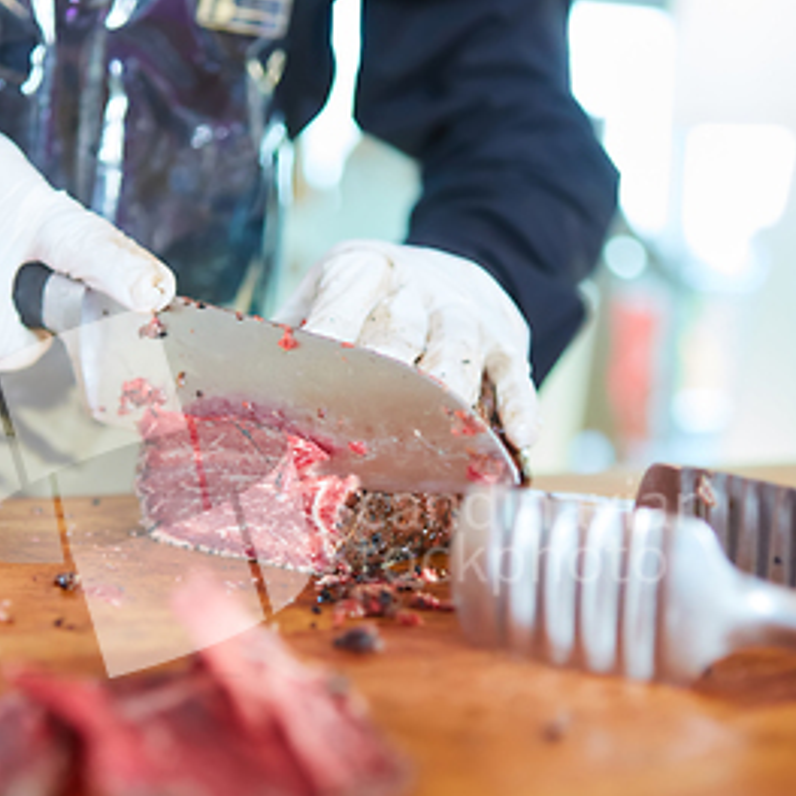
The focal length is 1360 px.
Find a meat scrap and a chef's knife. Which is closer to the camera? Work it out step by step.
Meat scrap: at (152, 746), depth ≈ 31.4 cm
Chef's knife: at (270, 388), depth ≈ 49.3 cm
Compare the depths: 31.4 < 49.3
Closer to the camera: meat scrap
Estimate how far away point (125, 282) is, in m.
0.487
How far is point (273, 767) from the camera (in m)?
0.316
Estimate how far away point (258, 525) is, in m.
0.513
